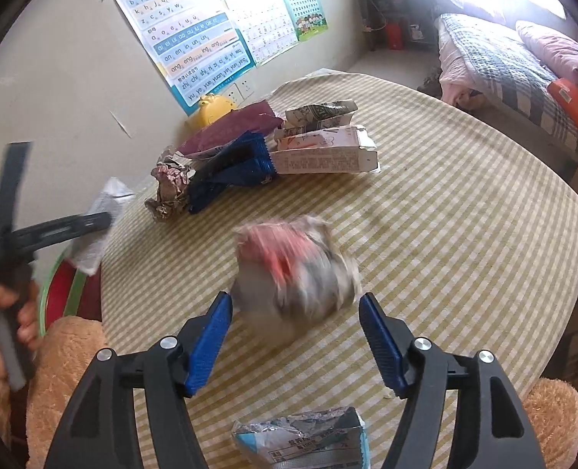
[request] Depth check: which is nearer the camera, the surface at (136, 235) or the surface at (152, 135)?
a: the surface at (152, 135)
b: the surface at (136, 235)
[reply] b
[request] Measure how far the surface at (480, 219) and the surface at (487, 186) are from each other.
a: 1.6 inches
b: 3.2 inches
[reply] a
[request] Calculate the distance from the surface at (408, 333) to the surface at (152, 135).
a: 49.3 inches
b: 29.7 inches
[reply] b
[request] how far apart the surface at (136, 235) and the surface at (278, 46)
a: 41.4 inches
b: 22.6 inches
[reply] a
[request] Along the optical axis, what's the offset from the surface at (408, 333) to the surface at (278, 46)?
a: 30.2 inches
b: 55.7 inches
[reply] a
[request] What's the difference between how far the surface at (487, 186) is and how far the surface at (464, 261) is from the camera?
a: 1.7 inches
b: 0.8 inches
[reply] b
